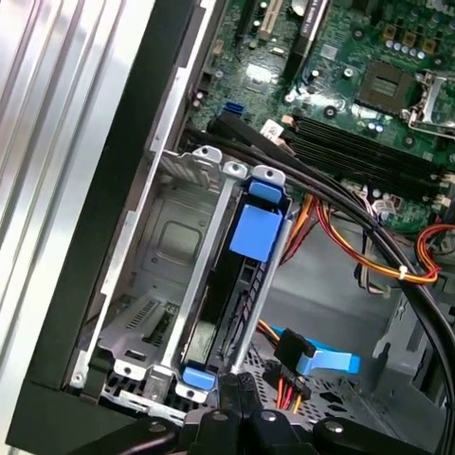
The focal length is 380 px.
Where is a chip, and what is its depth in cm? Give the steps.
Pixel: (387, 84)
Endpoints: (363, 79), (407, 96)
Size in the image = √((407 - 363)² + (96 - 79)²) = 47 px
Real size ≈ 4.2 cm
Depth = focal length · real size / size in the image = 380 · 4.2 / 47 = 34.0 cm
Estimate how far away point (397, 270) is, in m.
0.251
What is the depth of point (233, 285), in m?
0.203
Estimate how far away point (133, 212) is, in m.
0.188
